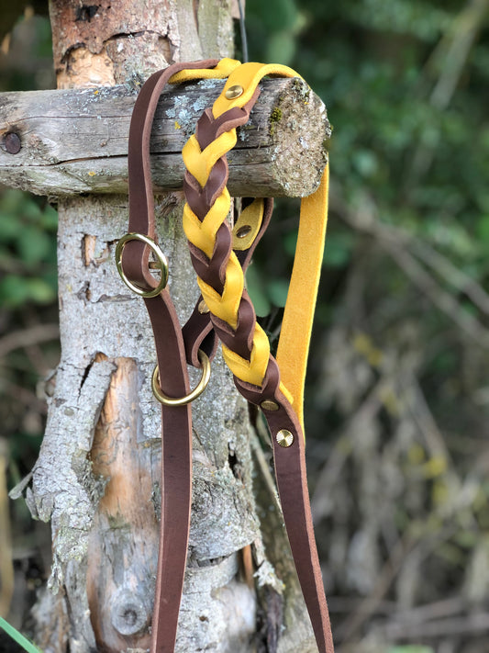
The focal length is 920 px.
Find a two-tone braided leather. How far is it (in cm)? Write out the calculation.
Location: (218, 246)
Endpoints: (205, 111), (246, 381)
Apparent size = √((246 - 205)² + (381 - 111)²) = 273 px
Real size ≈ 17.5 cm
Depth = focal length · real size / apparent size = 920 · 17.5 / 273 = 59.0 cm
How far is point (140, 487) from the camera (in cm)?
71.9
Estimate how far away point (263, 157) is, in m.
0.604
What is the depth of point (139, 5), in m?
0.703
